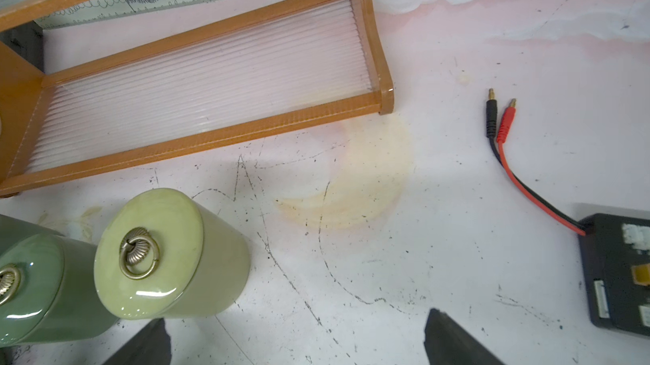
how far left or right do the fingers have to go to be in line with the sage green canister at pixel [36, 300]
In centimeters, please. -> Left 18.2 cm
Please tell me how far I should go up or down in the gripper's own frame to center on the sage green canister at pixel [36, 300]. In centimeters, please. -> Down 6.8 cm
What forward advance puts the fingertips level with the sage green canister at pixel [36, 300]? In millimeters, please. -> 68 mm
